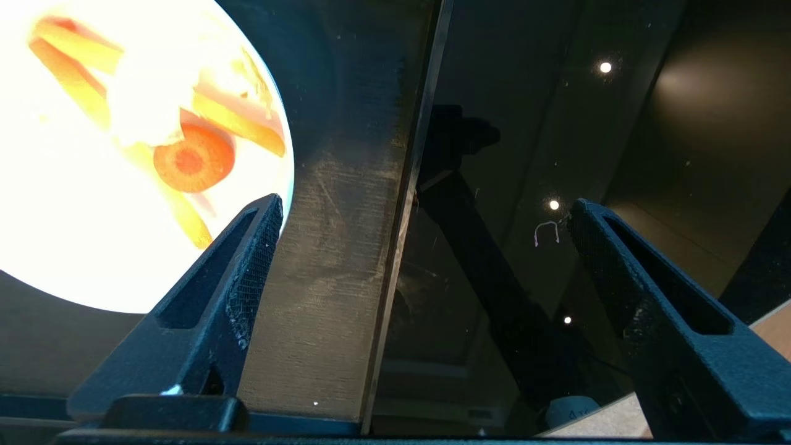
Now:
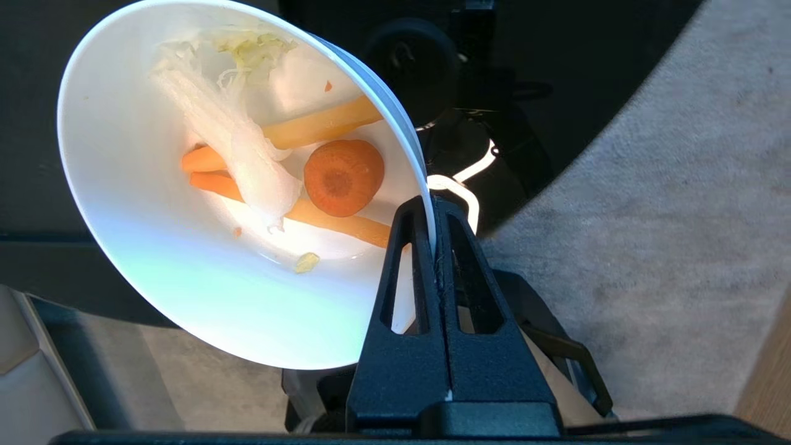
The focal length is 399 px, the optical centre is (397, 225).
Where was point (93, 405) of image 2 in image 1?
out of view
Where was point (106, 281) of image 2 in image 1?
out of view
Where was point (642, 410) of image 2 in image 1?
out of view
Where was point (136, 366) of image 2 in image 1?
out of view
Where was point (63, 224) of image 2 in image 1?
out of view
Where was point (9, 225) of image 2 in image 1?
out of view
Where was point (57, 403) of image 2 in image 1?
out of view
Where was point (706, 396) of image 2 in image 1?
out of view
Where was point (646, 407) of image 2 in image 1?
out of view
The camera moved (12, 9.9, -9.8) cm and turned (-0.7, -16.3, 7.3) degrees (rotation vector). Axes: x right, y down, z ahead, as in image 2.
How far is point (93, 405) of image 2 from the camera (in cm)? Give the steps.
Match in image 1: out of view, so can't triangulate
Depth: about 128.7 cm
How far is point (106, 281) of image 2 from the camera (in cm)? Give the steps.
Match in image 1: out of view, so can't triangulate
Depth: about 40.5 cm
